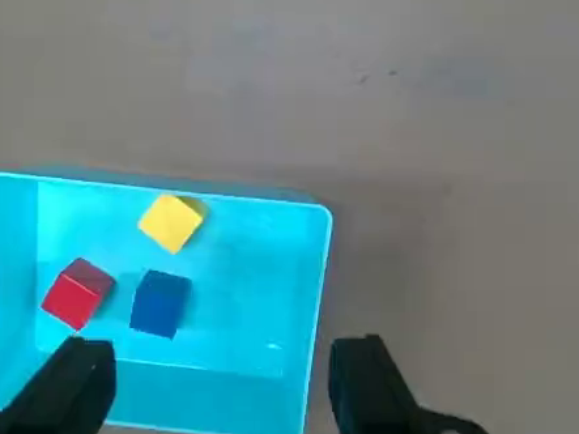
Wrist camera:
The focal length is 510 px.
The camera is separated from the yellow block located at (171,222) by 49 cm.
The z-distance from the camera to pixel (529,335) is 59 cm.
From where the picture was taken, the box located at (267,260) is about 56 cm away.
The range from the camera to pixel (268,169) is 54 cm.
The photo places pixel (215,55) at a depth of 50 cm.
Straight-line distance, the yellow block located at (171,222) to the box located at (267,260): 12 cm.
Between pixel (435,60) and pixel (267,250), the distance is 26 cm.
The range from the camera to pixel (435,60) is 51 cm.
